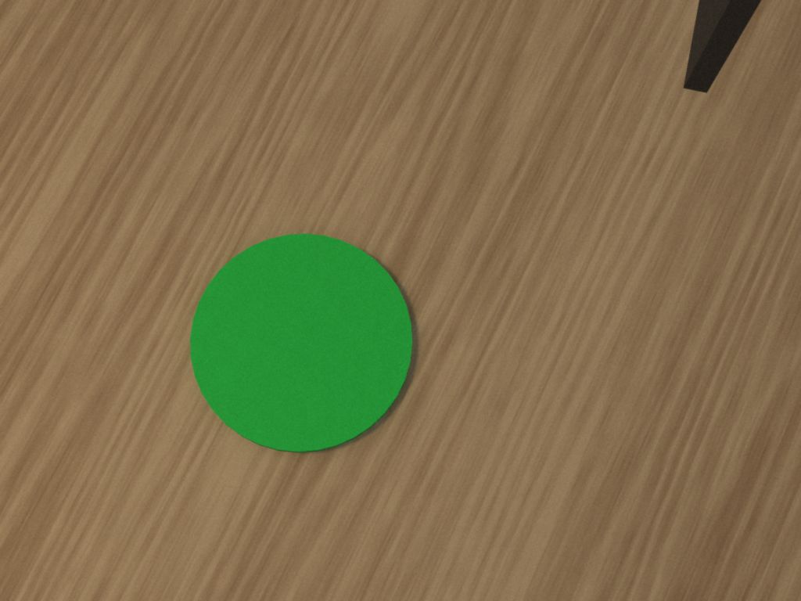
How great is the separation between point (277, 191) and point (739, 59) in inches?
7.91

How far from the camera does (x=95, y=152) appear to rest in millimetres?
509

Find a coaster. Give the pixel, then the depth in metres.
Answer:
(301,343), 0.485 metres

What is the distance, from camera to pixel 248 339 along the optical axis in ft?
1.593

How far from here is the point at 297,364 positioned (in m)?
0.483

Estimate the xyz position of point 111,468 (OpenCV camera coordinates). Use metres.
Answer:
(-0.112, 0.065, 0.478)

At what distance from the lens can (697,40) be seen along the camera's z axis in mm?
403

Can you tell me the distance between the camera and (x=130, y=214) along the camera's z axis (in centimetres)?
50.2

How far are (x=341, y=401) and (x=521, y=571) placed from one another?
3.71 inches

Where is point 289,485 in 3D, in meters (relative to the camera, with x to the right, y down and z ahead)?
(-0.043, 0.071, 0.476)

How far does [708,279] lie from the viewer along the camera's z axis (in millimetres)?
494

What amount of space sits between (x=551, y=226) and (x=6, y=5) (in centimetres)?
24.9

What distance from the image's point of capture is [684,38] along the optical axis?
0.519 m

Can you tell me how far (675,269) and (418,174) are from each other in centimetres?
11.1

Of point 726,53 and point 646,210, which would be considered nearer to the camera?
point 726,53

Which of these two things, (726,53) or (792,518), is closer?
(726,53)

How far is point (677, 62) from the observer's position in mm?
516
